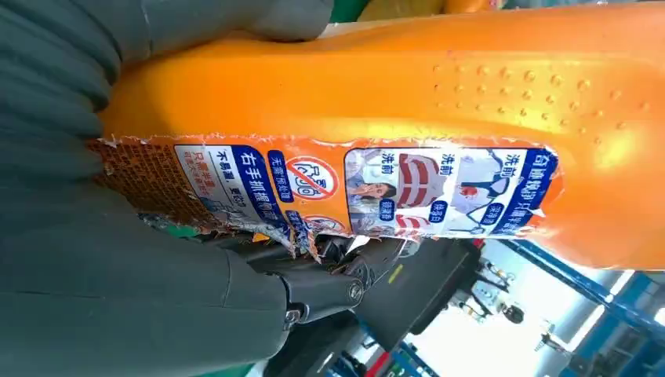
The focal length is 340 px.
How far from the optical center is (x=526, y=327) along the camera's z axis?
409.7 centimetres

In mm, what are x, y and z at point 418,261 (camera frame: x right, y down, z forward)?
(255, 208, 1010)

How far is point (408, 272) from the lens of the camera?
1008 millimetres

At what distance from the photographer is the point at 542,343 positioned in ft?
13.157

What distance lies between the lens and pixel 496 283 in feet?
13.720

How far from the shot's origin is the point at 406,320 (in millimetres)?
951

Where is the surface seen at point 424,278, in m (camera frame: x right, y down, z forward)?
(0.265, 0.252, 0.979)

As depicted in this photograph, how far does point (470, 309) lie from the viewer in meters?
4.267

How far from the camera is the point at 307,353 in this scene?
34.02 inches

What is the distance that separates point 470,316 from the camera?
429.9cm

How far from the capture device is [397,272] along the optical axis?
1.026 metres
